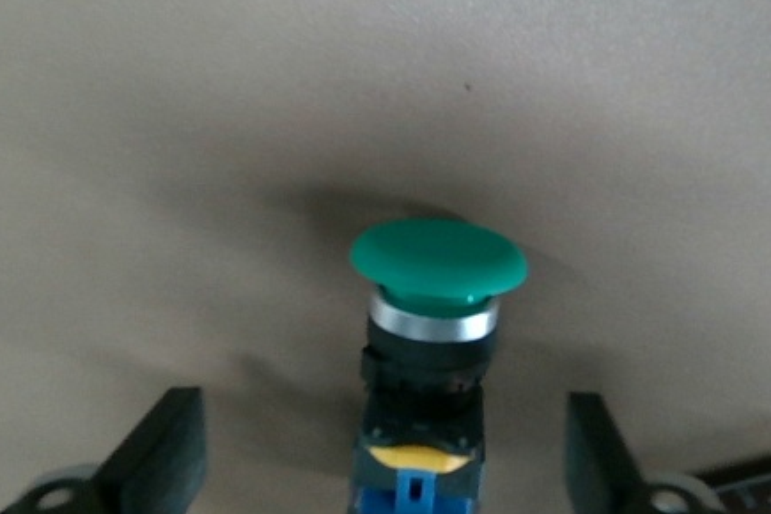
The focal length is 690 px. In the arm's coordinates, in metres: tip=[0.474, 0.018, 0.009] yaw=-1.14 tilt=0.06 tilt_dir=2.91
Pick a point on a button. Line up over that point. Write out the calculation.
Button: pixel (436, 358)
Spot straight below the gripper: (391, 415)
Error right in the picture: about 0.012 m
Error up in the picture: about 0.025 m
Picture right, in the arm's axes = (cos(yaw), sin(yaw)) = (cos(-1.14), sin(-1.14)) = (0.418, -0.909)
Picture up, in the arm's axes = (-sin(yaw), cos(yaw)) = (0.909, 0.418)
Move = error right * picture right + error up * picture up = 0.012 * (0.418, -0.909) + 0.025 * (0.909, 0.418) = (0.028, 0.000) m
Target = tip + move = (0.474, 0.018) + (0.028, 0.000) = (0.502, 0.018) m
Distance to move = sqrt(0.028^2 + 0.000^2) = 0.028 m
Lined up before the move (within 0.02 m)? 0.028 >= 0.02, so no
